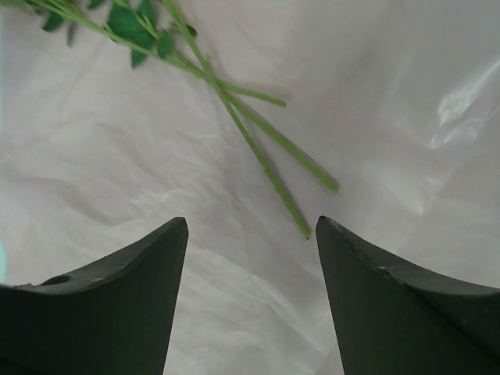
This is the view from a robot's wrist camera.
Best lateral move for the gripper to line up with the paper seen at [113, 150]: left.
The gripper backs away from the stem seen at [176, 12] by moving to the right.
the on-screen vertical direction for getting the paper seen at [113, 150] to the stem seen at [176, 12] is up
